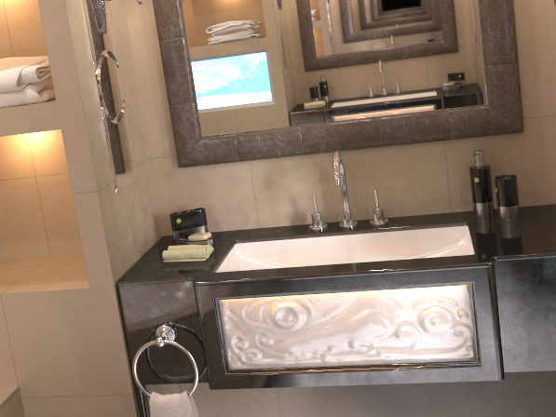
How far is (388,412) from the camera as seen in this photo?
2.87m

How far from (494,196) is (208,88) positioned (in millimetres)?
993

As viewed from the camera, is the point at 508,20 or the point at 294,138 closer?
the point at 508,20

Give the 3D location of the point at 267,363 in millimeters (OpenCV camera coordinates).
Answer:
(-31, 445, 2408)

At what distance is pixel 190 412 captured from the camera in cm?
242

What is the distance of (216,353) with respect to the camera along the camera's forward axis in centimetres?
240

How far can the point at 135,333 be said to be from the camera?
2.48 m

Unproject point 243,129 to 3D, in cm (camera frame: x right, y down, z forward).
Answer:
(-12, -26, 276)

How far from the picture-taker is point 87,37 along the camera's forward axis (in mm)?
2395

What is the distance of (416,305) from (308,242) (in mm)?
517

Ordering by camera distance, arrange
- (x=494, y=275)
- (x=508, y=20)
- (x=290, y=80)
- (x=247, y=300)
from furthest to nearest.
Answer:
(x=290, y=80), (x=508, y=20), (x=247, y=300), (x=494, y=275)

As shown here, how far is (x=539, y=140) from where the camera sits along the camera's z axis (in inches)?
104

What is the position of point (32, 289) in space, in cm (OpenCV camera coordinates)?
(-76, 25, 253)

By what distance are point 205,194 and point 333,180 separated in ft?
1.77

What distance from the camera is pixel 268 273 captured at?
2.36 meters

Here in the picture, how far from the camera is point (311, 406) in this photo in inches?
114

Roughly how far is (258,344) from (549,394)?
1013 mm

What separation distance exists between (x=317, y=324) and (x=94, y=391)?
2.43 feet

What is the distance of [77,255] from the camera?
2.86 meters

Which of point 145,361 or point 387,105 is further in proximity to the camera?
point 387,105

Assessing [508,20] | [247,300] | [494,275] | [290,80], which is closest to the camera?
[494,275]

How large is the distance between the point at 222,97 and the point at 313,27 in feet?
1.25

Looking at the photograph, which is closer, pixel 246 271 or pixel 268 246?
pixel 246 271
